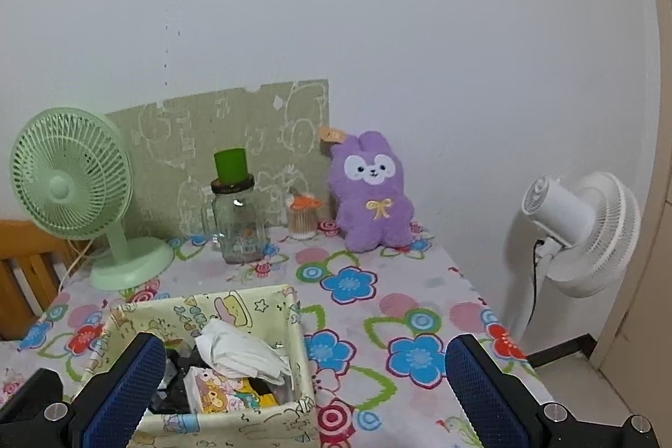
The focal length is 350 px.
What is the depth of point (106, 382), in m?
0.077
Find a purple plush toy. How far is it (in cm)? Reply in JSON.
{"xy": [365, 170], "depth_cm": 58.3}
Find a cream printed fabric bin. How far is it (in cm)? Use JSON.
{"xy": [280, 435], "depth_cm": 23.1}
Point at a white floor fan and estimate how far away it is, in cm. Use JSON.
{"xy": [590, 222], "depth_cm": 54.4}
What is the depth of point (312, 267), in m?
0.554
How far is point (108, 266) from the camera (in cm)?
57.2
